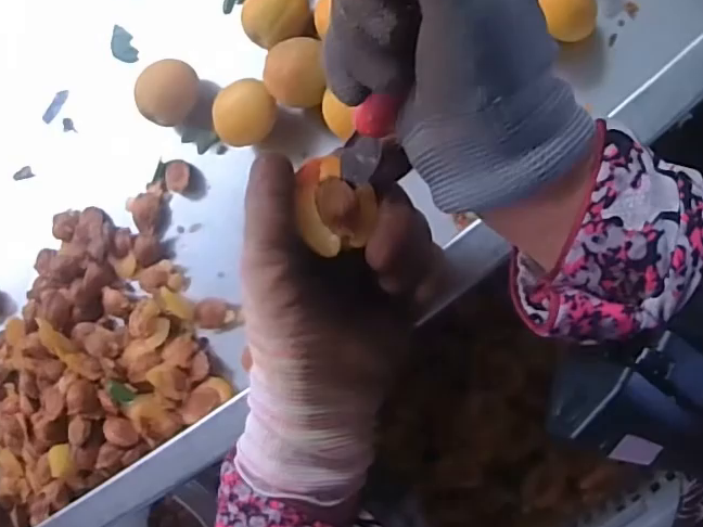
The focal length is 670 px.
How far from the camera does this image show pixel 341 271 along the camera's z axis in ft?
0.917

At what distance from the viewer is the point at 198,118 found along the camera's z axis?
43.9 cm

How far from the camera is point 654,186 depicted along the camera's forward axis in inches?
8.05

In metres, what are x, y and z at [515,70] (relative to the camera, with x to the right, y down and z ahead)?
(0.049, -0.056, 0.187)

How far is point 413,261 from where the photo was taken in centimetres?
29.1

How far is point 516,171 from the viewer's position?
0.206m

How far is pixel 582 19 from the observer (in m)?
0.349

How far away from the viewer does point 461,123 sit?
0.662 ft

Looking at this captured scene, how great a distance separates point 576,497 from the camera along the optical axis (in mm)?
570

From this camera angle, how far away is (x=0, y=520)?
45.8 cm
